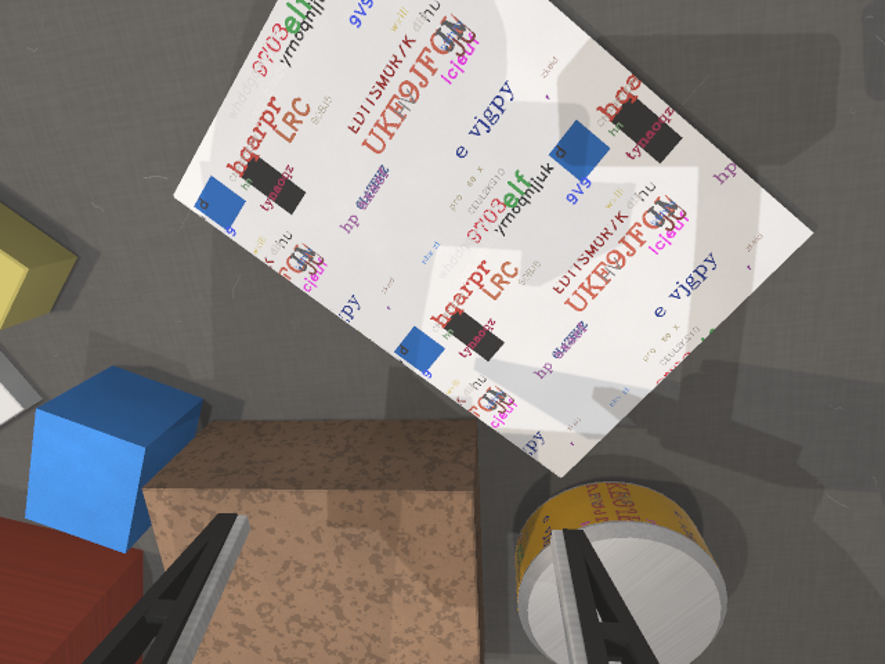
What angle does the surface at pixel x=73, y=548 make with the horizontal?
90°
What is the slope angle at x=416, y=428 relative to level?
90°
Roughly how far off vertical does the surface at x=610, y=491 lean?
0°
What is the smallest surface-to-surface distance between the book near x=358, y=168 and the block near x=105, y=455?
77 millimetres
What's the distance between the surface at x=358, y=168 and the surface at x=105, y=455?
147 millimetres
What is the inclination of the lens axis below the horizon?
70°
